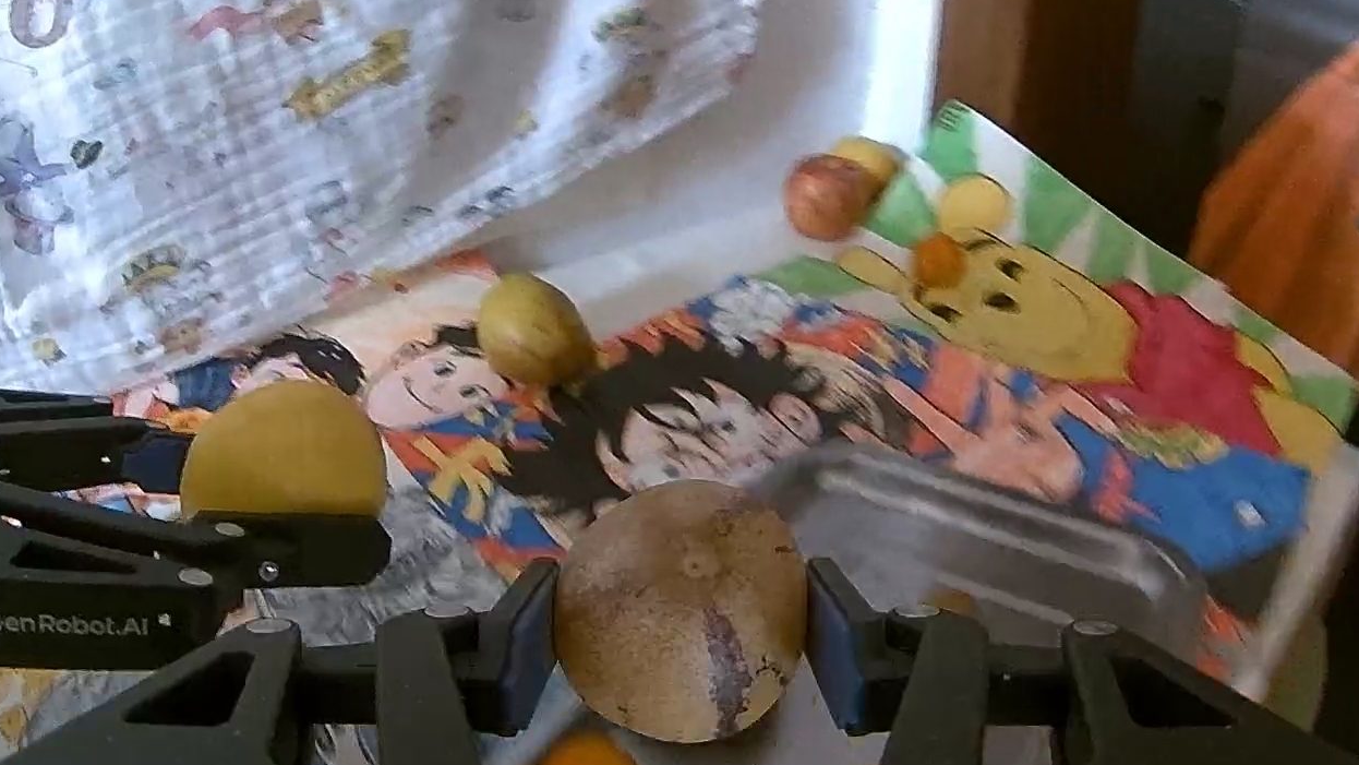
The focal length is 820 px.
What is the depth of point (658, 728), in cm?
12.2
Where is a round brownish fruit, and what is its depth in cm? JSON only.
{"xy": [682, 592], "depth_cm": 12.2}
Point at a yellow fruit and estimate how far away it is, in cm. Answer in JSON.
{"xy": [281, 449], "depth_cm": 19.5}
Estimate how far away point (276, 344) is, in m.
0.45
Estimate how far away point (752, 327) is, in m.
0.50
